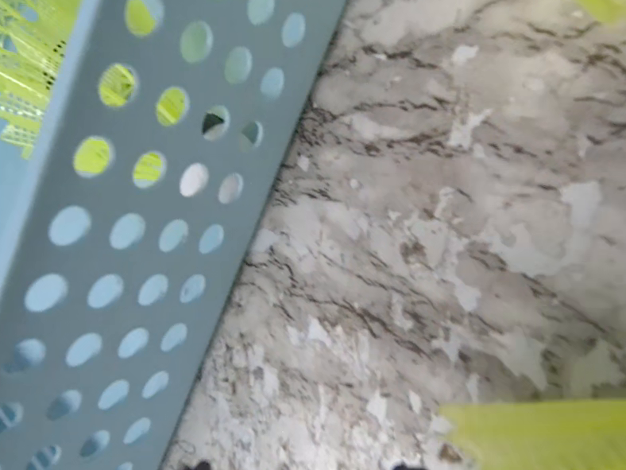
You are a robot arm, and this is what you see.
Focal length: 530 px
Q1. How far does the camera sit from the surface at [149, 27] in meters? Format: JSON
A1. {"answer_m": 0.103}

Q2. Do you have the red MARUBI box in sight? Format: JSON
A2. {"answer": false}

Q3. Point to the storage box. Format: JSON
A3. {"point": [94, 221]}

